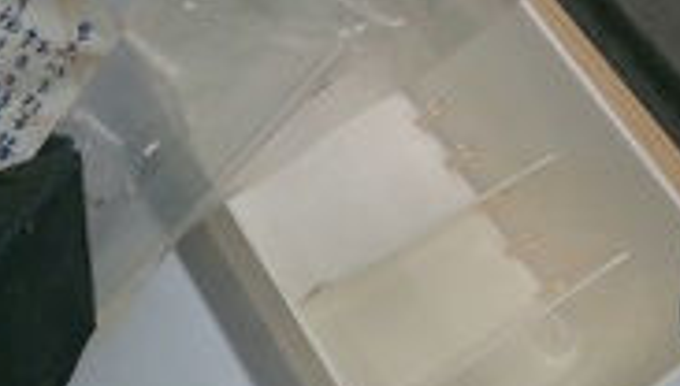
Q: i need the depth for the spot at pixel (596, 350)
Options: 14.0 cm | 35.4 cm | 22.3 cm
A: 35.4 cm
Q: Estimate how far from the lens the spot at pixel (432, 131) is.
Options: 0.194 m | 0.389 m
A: 0.389 m
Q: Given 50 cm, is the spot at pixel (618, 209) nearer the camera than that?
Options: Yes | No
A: Yes
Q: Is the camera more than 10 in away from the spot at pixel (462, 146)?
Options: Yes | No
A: Yes
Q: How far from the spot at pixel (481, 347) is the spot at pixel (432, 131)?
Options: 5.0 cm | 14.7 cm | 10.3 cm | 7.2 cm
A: 10.3 cm
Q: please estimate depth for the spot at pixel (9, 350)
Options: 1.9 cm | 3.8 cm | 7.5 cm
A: 7.5 cm
